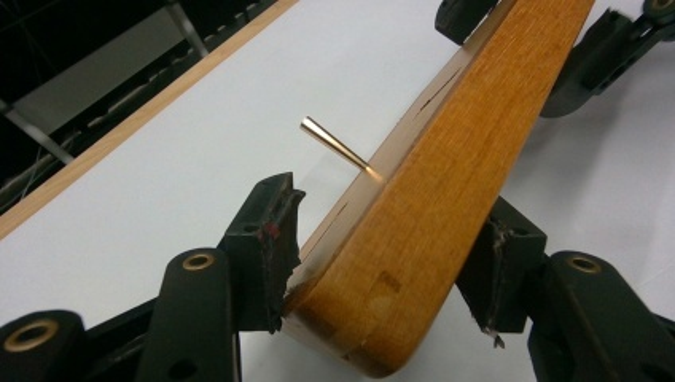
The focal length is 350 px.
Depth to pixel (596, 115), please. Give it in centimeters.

Approximately 19.4 centimeters

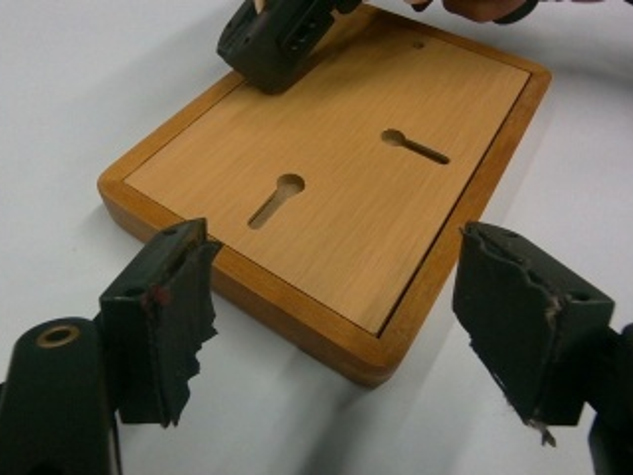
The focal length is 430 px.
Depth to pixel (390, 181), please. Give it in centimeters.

Approximately 15.7 centimeters

